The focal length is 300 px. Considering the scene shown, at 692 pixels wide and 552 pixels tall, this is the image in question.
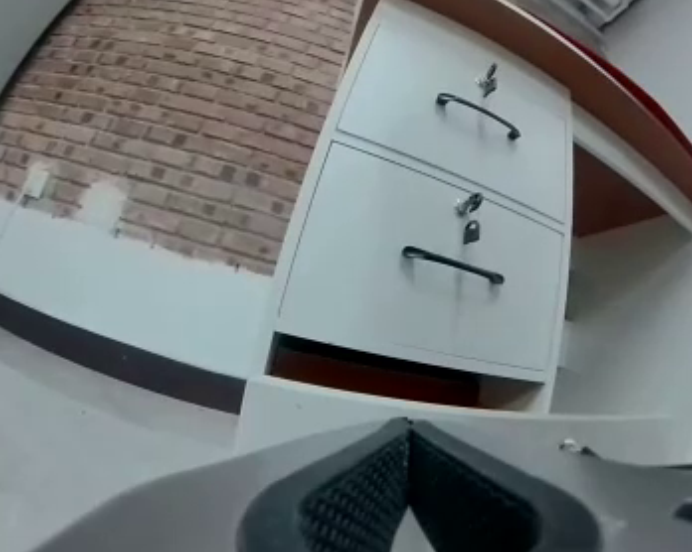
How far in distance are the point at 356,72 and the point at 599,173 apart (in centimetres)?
55.9

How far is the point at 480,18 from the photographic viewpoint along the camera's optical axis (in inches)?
11.99

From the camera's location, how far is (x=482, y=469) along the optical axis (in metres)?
0.065

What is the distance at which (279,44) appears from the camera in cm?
88.8

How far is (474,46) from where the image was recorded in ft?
1.061

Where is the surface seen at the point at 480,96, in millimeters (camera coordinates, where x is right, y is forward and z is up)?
(159, 313, 227)

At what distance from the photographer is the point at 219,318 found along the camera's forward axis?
0.751 meters

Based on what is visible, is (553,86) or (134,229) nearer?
(553,86)

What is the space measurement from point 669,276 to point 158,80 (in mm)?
1569

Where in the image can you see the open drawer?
[348,398]

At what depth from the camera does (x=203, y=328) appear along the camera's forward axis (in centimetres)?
73.5

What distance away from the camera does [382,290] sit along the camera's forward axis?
269mm

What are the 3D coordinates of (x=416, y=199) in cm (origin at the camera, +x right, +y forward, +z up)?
(6.8, 28.4, 7.6)

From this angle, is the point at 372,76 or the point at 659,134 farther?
the point at 659,134

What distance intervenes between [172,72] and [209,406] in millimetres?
1001

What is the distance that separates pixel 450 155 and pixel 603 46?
2398 millimetres

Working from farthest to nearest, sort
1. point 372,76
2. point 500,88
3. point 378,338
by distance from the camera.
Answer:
point 500,88 → point 372,76 → point 378,338

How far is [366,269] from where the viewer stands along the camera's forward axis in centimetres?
27.0
